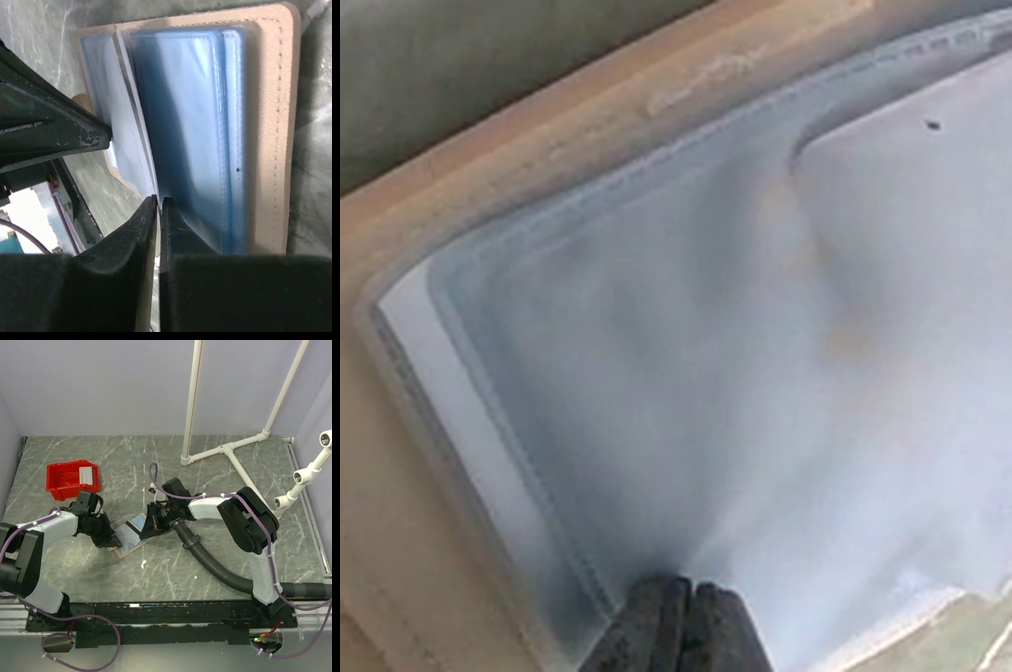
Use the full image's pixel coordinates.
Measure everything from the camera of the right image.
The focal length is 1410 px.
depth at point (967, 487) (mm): 156
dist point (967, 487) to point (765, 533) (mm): 26
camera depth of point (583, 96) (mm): 106
